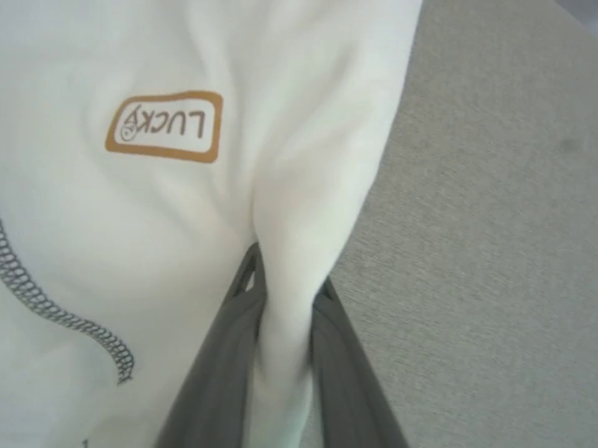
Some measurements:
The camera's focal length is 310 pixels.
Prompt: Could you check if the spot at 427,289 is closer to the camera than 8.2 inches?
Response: yes

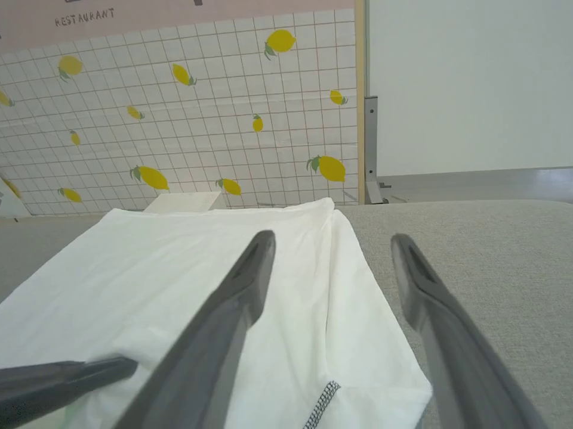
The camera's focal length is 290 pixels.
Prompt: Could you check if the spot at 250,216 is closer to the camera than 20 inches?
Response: yes

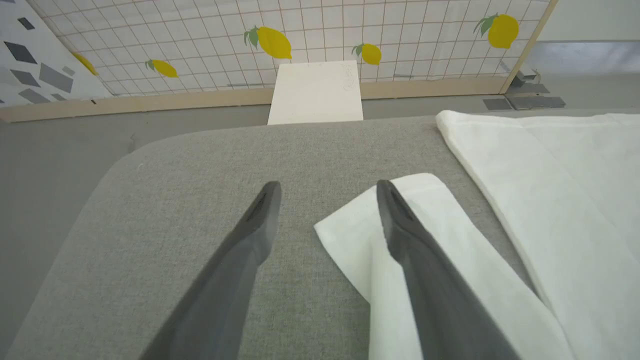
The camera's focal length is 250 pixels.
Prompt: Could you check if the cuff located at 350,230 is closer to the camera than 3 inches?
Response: no

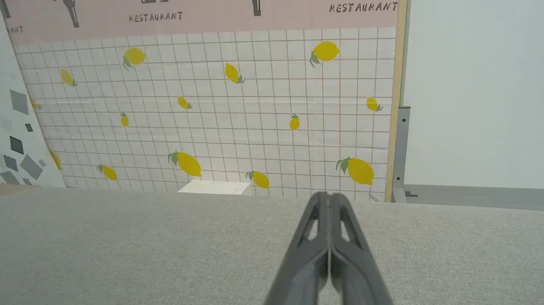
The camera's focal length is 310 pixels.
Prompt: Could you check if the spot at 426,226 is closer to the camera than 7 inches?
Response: no

